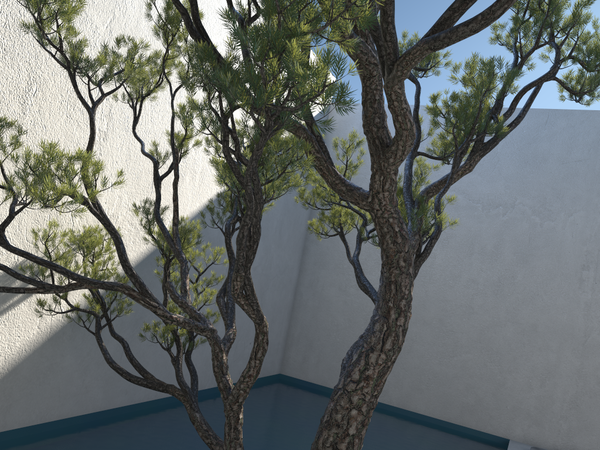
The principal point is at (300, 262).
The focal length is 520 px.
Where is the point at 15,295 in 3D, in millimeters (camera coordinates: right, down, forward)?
(-1334, 152, 2431)

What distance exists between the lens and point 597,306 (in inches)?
160

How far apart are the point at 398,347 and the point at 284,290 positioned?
3.21 meters

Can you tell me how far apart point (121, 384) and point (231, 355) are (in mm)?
1211

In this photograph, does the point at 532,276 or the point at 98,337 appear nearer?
the point at 98,337

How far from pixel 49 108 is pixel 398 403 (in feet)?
11.8

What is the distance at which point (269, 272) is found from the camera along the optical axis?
182 inches

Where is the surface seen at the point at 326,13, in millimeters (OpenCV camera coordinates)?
(58, -542, 1128)

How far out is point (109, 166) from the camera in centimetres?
281

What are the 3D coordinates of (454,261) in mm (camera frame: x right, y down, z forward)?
(1357, -14, 4539)

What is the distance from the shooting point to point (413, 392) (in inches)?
180

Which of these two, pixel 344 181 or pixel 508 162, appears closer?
pixel 344 181

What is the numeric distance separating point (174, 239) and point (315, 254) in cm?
302

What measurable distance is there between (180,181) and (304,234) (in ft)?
6.46

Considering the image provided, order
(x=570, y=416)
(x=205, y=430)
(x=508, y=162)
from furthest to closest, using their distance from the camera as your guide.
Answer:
(x=508, y=162)
(x=570, y=416)
(x=205, y=430)

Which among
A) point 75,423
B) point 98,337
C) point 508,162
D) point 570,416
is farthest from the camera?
point 508,162

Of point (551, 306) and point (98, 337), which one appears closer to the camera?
point (98, 337)

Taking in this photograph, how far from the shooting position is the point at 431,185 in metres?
2.09

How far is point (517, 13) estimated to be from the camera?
1.97 metres

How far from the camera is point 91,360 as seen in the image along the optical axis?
2.91 m

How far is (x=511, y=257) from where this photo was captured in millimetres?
4350

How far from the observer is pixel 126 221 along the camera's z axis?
9.78 ft

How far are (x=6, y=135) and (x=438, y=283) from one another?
3493 mm
